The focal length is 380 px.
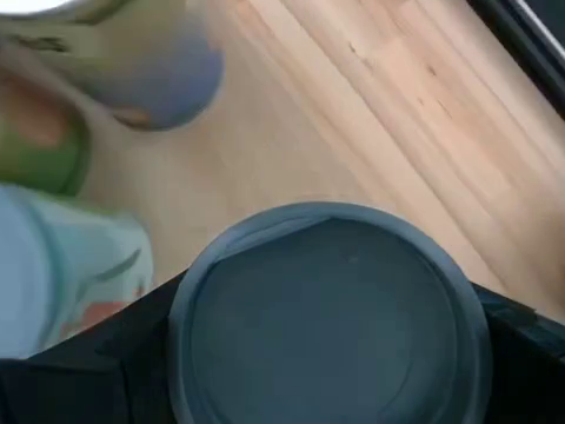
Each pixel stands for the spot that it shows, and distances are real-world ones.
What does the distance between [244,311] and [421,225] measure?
0.895ft

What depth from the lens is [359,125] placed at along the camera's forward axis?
0.335 meters

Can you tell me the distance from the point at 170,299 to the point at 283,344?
0.088ft

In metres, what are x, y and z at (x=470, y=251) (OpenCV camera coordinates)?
(0.159, 0.033, 0.322)

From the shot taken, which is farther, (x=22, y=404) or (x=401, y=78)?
(x=401, y=78)

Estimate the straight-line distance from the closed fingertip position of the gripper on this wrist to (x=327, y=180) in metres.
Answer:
0.227

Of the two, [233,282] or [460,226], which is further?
[460,226]

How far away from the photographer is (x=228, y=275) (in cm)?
8.3

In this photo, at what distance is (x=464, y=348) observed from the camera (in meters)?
0.081

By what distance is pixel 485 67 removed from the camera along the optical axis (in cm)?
33.9

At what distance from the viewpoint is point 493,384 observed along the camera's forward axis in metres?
0.074

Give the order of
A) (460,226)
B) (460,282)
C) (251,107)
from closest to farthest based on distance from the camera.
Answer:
(460,282) → (251,107) → (460,226)

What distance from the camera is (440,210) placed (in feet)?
1.070

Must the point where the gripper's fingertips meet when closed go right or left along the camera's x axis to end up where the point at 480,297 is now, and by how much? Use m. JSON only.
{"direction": "right", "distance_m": 0.033}

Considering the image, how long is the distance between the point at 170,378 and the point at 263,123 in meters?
0.139

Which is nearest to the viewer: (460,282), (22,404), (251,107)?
(22,404)

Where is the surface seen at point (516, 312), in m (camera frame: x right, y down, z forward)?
(0.046, 0.020, 0.075)

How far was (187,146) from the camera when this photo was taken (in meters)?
0.190

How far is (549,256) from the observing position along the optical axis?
0.321 meters

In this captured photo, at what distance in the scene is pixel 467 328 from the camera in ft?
0.262

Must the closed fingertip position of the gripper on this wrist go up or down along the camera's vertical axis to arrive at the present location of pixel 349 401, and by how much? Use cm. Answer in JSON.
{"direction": "down", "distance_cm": 2.4}

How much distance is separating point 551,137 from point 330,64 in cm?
20.4

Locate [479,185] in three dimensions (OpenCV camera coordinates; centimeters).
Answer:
(17.0, -2.3, 32.8)

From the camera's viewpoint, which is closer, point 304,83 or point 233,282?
point 233,282

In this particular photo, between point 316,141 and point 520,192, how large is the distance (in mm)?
182

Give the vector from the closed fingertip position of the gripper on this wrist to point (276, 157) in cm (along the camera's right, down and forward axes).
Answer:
(-1.3, -4.6, 8.0)

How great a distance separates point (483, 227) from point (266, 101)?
0.233 m
